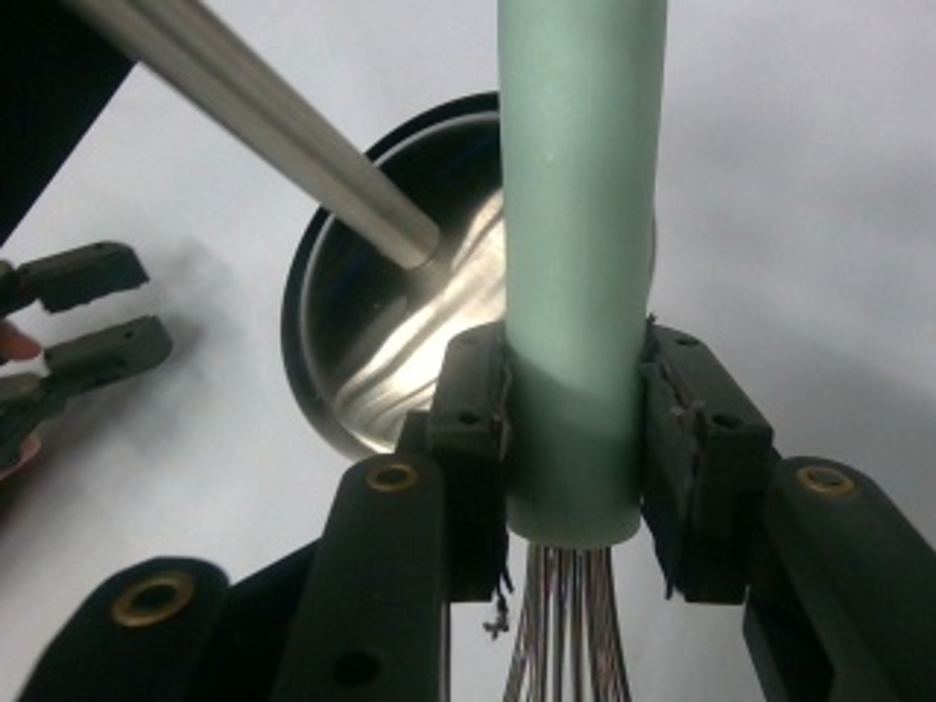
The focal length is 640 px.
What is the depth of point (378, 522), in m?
0.065
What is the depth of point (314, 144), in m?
0.158
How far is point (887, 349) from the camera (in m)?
0.160
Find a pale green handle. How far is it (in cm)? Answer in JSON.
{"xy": [580, 45], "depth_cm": 7.7}
